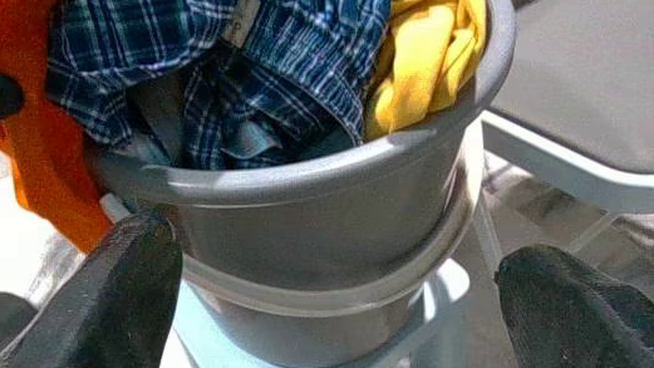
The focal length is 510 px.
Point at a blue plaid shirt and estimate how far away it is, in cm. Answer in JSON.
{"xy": [138, 19], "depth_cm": 23.8}
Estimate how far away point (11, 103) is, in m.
0.23
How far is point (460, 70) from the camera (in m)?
0.25
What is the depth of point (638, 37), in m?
0.58
